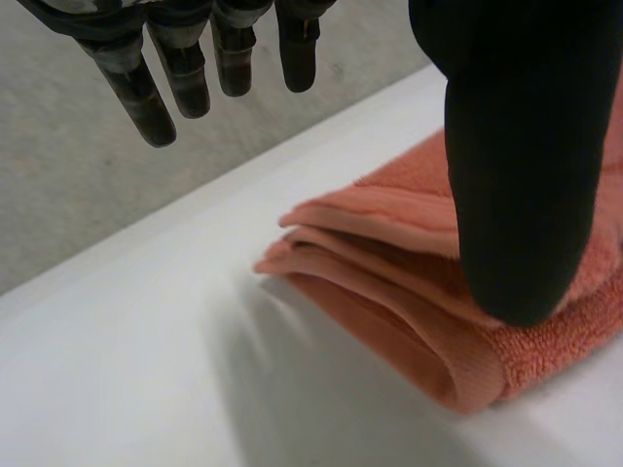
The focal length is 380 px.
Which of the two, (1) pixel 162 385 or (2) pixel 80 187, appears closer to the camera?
(1) pixel 162 385

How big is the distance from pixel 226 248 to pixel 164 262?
8.6 centimetres

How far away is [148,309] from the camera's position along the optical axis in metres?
0.342

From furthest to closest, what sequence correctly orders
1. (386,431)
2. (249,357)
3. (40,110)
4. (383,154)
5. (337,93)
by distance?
(337,93), (40,110), (383,154), (249,357), (386,431)

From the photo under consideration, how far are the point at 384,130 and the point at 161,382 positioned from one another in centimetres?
40.1

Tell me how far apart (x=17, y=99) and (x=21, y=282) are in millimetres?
269

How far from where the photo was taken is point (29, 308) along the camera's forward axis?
473 millimetres

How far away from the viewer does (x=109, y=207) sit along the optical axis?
1.977 feet

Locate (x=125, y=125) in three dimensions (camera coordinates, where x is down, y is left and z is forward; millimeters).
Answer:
(-171, 286, 581)

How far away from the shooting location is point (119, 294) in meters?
0.398

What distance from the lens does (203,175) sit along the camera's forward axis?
0.648 m

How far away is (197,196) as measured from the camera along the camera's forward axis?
1.999 feet

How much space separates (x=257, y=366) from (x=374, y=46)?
0.665m

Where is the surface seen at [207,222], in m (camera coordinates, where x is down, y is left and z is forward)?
(-0.018, 0.131, 0.479)

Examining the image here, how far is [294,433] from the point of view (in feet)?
0.597

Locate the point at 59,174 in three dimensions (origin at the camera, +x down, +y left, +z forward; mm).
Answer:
(-93, 376, 564)

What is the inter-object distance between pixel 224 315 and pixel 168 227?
28.5cm

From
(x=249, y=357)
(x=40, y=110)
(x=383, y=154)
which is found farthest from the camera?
(x=40, y=110)

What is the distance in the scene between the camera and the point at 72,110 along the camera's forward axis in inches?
21.62

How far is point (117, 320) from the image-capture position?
1.140 feet

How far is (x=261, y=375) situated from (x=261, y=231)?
194 millimetres

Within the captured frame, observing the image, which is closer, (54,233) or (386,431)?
(386,431)

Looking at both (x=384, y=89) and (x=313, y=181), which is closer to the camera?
(x=313, y=181)
